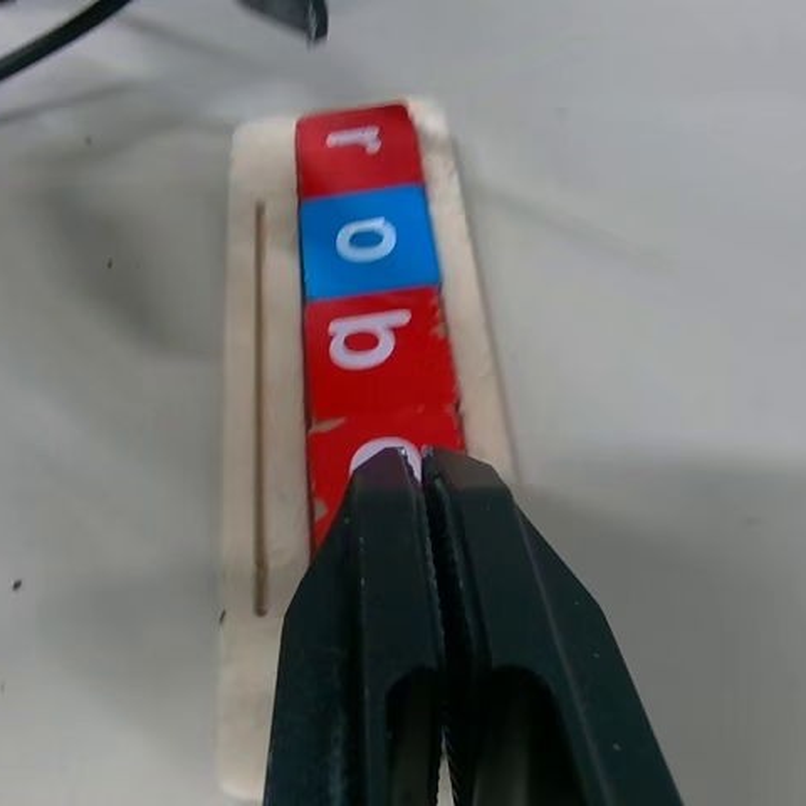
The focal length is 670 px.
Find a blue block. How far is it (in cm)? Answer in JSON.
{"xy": [366, 242], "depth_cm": 15.9}
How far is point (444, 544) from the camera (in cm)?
7.1
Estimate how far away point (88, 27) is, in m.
0.222
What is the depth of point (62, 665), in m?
0.131
